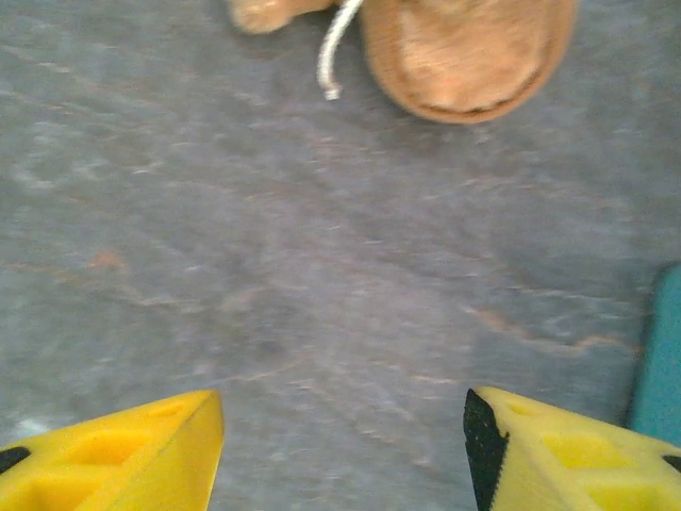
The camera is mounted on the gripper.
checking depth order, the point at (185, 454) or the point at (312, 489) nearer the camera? point at (185, 454)
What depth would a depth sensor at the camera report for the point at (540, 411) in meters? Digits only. 0.078
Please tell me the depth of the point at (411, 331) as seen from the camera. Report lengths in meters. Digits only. 0.267
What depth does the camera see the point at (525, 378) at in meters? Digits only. 0.283
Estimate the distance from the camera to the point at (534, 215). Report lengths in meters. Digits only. 0.288
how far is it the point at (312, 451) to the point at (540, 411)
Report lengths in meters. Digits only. 0.203
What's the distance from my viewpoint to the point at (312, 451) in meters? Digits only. 0.252
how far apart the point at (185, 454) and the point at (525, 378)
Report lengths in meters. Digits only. 0.263
